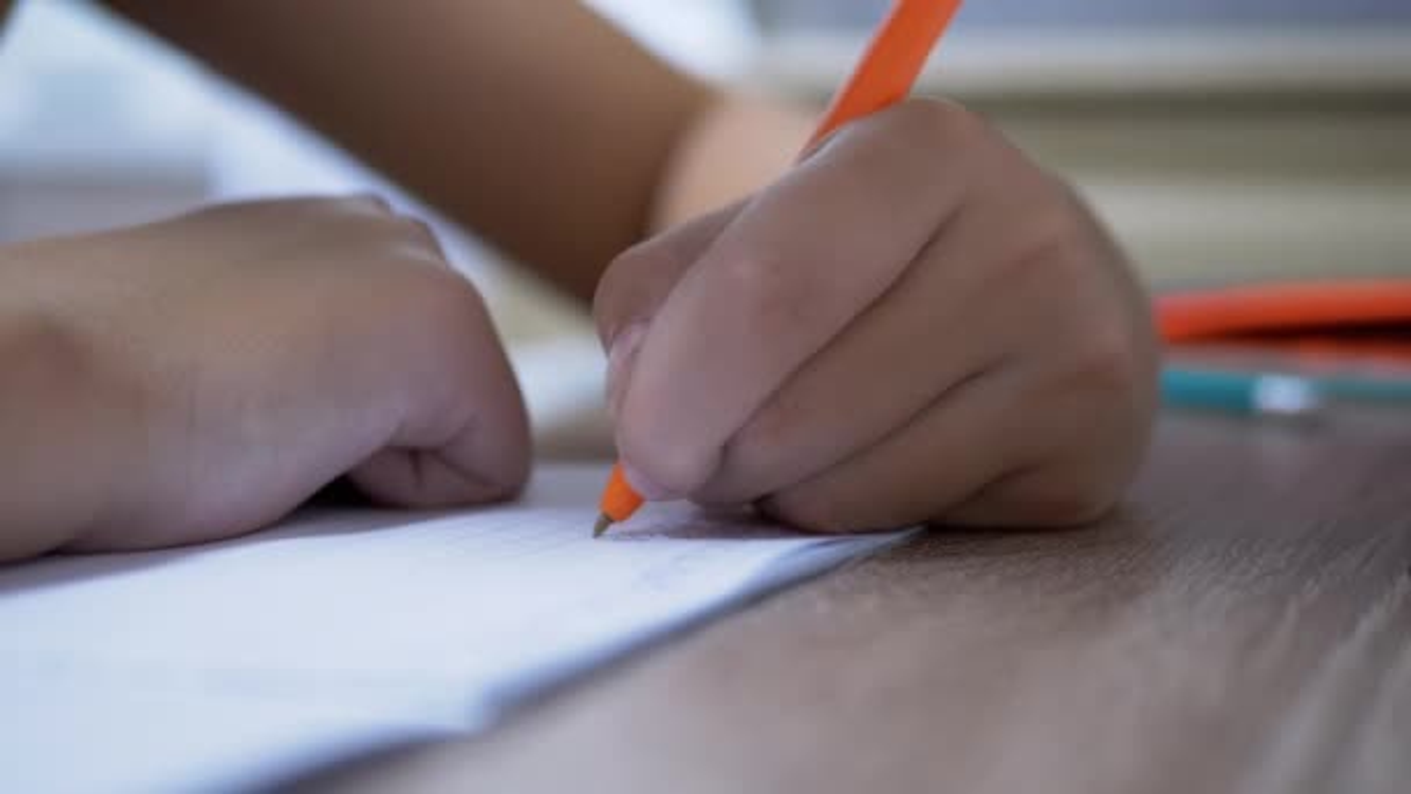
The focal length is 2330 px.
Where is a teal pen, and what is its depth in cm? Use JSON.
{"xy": [1240, 393], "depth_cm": 46.4}
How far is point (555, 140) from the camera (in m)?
0.463
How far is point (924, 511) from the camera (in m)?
0.277
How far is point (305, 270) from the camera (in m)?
0.286
